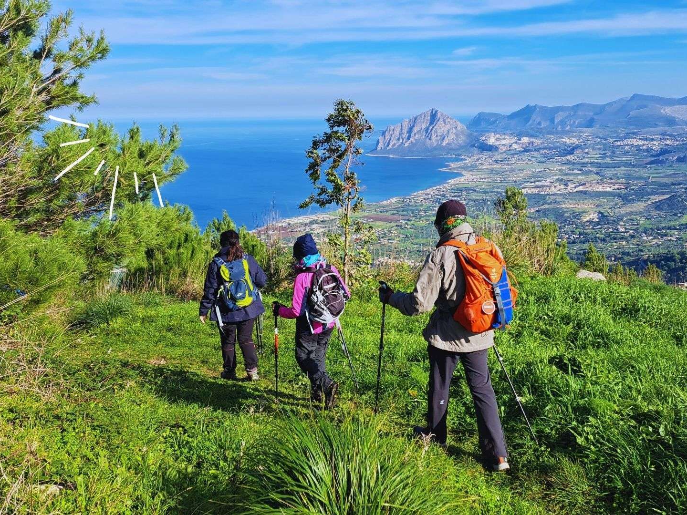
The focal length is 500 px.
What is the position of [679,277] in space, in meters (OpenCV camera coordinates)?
(18.30, 1.08, 25.85)

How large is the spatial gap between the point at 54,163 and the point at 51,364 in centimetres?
362

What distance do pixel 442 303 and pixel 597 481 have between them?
1.76 m

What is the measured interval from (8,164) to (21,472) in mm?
5274

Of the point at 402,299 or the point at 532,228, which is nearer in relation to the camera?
the point at 402,299

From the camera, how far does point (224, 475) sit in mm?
3613

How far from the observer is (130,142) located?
993 cm

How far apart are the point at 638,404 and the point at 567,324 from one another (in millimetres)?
3530

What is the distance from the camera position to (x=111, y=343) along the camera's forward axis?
26.3ft

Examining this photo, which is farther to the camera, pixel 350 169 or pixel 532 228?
pixel 532 228

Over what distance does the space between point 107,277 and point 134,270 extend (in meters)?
3.60

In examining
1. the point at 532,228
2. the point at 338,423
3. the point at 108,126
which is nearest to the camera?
the point at 338,423

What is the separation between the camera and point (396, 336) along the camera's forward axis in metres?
7.47

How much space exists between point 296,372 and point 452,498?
3700 mm

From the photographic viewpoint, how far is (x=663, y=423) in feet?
12.2

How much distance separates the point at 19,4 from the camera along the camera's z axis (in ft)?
28.6

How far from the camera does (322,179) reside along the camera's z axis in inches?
627

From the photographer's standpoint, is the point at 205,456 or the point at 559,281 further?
the point at 559,281

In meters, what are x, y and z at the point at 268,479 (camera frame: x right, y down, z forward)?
(-0.43, 1.30, 2.99)

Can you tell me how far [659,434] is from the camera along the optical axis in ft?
12.2

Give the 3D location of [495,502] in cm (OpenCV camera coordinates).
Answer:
(109, 176, 351)

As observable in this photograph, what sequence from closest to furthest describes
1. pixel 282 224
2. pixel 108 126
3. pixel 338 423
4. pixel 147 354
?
pixel 338 423, pixel 147 354, pixel 108 126, pixel 282 224

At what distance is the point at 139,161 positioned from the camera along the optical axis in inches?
372
